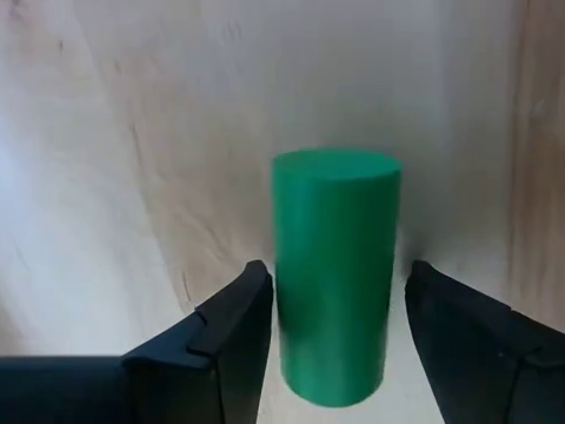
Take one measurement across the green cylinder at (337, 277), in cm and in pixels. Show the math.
Real size ≈ 2.7 cm
Edge pixels: (276, 275), (389, 279)
Apparent size = √((389 - 276)² + (279 - 275)²) = 113 px
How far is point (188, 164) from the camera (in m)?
0.105
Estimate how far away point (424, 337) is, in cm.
9.1
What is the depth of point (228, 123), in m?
0.099
